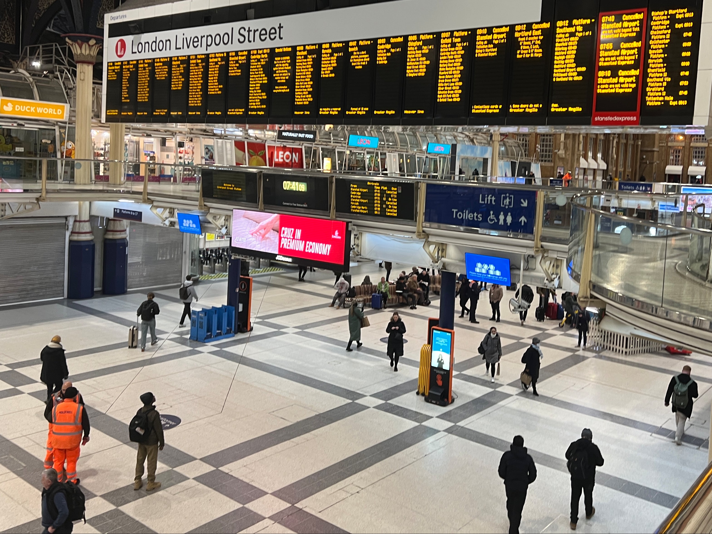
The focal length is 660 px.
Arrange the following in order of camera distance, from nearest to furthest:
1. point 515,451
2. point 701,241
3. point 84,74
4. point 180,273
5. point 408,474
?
point 701,241, point 515,451, point 408,474, point 84,74, point 180,273

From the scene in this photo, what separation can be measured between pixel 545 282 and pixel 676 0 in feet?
15.4

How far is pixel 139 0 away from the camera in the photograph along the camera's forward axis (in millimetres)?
19656

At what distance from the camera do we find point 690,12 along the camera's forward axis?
976 centimetres

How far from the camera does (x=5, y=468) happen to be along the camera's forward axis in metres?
9.86

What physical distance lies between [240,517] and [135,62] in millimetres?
13768

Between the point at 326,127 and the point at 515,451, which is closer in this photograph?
the point at 515,451

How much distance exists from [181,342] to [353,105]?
816 cm

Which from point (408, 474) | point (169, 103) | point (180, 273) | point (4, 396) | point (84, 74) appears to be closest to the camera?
point (408, 474)

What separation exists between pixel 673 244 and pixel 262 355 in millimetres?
11725

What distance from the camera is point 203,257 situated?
28047 millimetres

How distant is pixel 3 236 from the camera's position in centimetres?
2069

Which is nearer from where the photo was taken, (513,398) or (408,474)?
(408,474)

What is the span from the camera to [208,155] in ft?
93.6

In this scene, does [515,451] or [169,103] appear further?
[169,103]

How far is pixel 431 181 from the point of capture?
11.7m

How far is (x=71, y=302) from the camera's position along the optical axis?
2219 cm

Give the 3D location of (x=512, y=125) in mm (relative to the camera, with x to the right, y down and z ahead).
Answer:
(2744, -2485, 11656)

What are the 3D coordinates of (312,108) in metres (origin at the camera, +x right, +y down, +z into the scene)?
(-0.95, -3.43, 14.37)

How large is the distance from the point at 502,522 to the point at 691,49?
287 inches

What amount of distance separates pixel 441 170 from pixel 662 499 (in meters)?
31.1

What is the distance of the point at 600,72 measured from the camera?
419 inches

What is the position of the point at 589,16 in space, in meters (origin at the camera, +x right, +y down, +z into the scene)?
(3.77, -4.04, 10.71)
